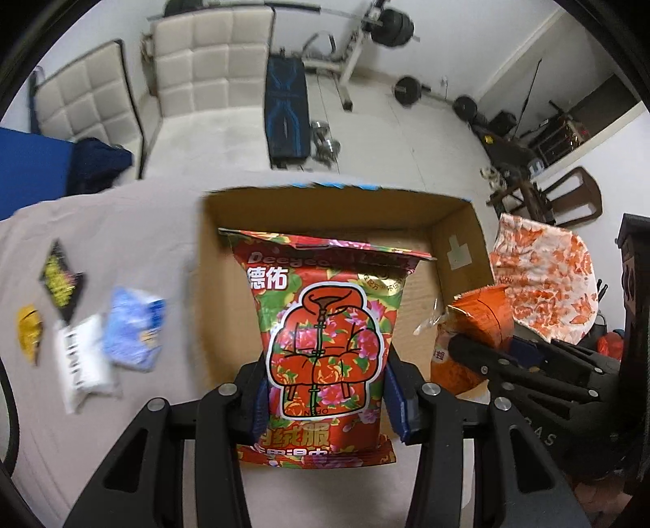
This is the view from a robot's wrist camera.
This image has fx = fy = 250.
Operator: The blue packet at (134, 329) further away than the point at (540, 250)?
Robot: no
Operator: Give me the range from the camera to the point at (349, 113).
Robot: roughly 149.9 centimetres
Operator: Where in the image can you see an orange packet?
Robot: (479, 325)
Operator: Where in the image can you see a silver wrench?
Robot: not in this picture
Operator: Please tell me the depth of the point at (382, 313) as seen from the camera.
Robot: roughly 10.0 centimetres
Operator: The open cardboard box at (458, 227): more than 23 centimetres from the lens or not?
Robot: yes
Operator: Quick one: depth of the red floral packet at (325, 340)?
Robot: roughly 9.6 centimetres
